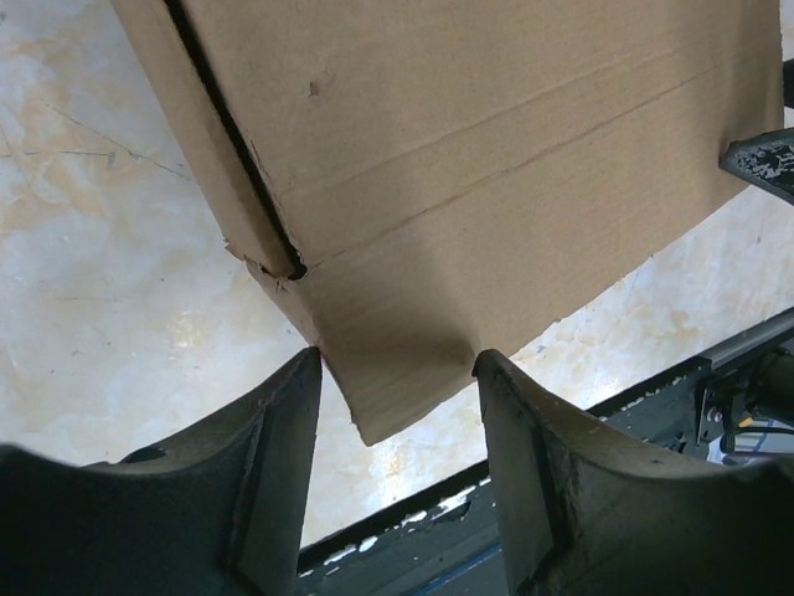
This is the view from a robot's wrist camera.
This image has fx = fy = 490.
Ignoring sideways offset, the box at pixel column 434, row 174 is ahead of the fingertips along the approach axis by 2.8 cm.
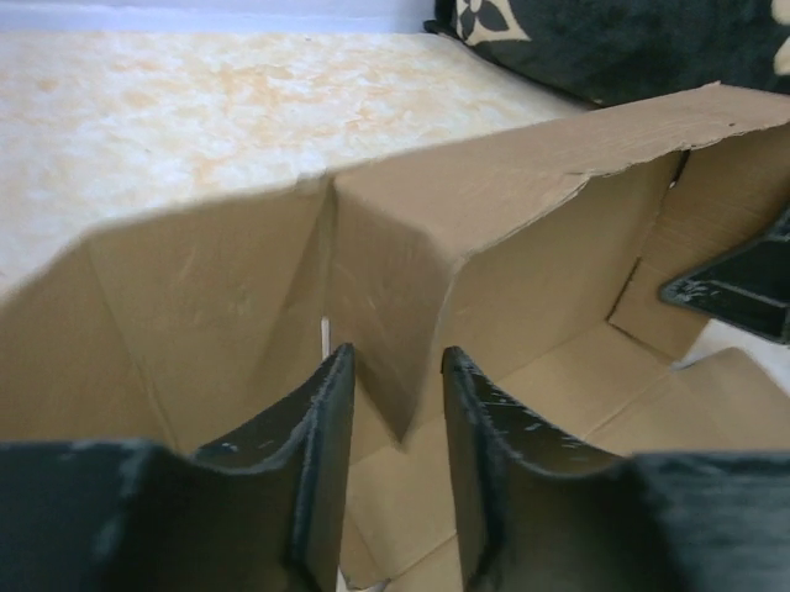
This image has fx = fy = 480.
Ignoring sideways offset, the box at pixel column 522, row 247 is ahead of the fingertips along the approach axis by 9.8 cm.
